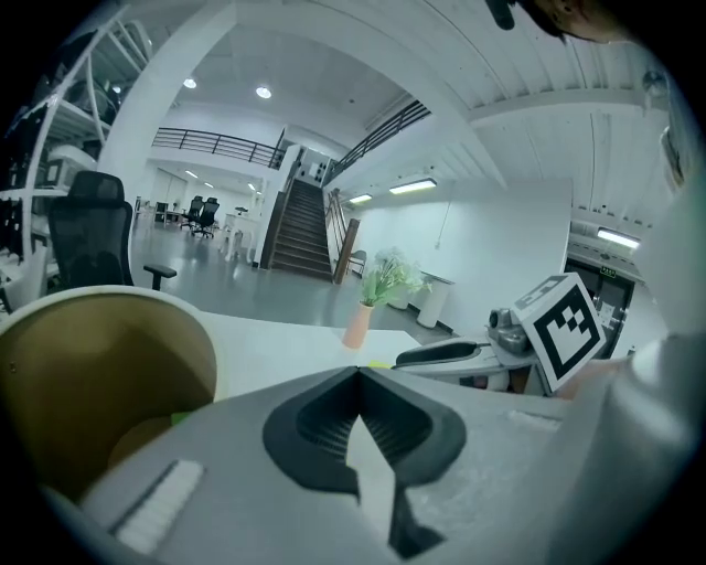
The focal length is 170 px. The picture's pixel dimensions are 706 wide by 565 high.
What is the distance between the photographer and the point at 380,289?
40.4 cm

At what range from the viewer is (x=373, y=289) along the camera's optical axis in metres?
0.403

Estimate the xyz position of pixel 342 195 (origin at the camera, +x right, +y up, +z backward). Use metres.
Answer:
(-0.343, 2.592, -4.453)

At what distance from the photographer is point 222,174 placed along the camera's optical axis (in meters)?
3.676

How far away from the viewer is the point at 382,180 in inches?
129.60

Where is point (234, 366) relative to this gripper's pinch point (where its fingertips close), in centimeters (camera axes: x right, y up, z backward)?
(-22.6, -9.5, -13.6)

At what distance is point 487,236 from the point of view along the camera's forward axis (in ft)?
6.460

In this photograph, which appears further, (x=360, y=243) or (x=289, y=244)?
(x=360, y=243)

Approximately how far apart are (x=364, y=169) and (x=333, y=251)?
1.854 meters

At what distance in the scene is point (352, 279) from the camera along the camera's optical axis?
12.725ft

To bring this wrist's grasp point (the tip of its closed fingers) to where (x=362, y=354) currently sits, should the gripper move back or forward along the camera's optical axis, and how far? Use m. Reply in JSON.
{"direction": "forward", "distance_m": 0.316}

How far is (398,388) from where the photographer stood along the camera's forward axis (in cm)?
7.4

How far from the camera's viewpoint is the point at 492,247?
6.244ft

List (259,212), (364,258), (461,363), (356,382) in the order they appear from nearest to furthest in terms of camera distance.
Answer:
1. (356,382)
2. (461,363)
3. (259,212)
4. (364,258)

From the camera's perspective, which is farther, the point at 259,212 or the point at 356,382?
the point at 259,212

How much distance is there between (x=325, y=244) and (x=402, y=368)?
3670 millimetres

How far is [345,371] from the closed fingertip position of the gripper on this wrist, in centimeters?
1.8

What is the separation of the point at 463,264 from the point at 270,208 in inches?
121.05

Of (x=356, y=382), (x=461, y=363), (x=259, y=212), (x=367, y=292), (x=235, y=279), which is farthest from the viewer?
(x=259, y=212)

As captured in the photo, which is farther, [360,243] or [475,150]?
[360,243]

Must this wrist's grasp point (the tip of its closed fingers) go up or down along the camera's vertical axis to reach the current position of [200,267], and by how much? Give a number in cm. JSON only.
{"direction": "up", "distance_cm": 30.0}

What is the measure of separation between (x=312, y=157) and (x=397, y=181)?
3813 millimetres

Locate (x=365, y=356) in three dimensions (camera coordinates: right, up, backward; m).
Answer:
(0.030, -0.189, -0.419)

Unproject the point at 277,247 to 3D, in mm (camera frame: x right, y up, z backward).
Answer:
(-1410, 693, -2851)

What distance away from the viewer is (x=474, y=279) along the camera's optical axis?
207.6cm

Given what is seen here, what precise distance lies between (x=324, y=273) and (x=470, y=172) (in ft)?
10.256

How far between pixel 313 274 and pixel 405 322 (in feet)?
5.955
